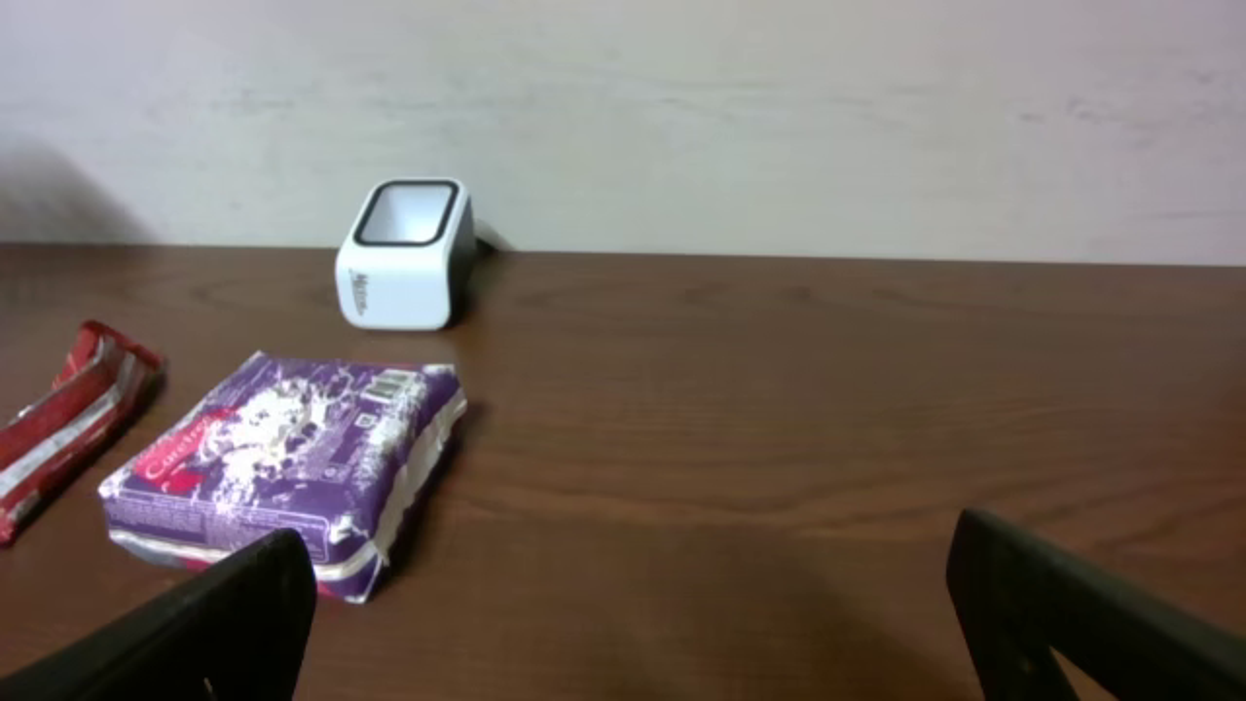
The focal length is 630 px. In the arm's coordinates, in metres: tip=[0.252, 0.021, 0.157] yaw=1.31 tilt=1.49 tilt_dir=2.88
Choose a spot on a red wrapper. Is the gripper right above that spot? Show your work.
Red wrapper: at (57, 421)
Going straight down, the gripper lands: below the image
Gap right in the image: about -0.321 m
Gap up in the image: about 0.223 m
Image right, in the arm's axes = (cos(yaw), sin(yaw)) = (cos(1.31), sin(1.31)) = (0.258, 0.966)
Image up, in the arm's axes = (-sin(yaw), cos(yaw)) = (-0.966, 0.258)
Move = gap right * image right + gap up * image up = -0.321 * (0.258, 0.966) + 0.223 * (-0.966, 0.258) = (-0.298, -0.253) m
Goal = tip + move = (0.252, 0.021) + (-0.298, -0.253) = (-0.046, -0.232) m
Length of the move = sqrt((-0.298)^2 + (-0.253)^2) = 0.391 m
Lined up (within 0.02 m)? 0.391 >= 0.02, so no
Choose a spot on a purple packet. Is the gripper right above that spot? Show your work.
Purple packet: at (283, 458)
Going straight down, the gripper lands: below the image
Gap right in the image: about -0.150 m
Gap up in the image: about 0.151 m
Image right, in the arm's axes = (cos(yaw), sin(yaw)) = (cos(1.31), sin(1.31)) = (0.258, 0.966)
Image up, in the arm's axes = (-sin(yaw), cos(yaw)) = (-0.966, 0.258)
Move = gap right * image right + gap up * image up = -0.150 * (0.258, 0.966) + 0.151 * (-0.966, 0.258) = (-0.185, -0.106) m
Goal = tip + move = (0.252, 0.021) + (-0.185, -0.106) = (0.067, -0.085) m
Length of the move = sqrt((-0.185)^2 + (-0.106)^2) = 0.213 m
Lined up (within 0.02 m)? 0.213 >= 0.02, so no
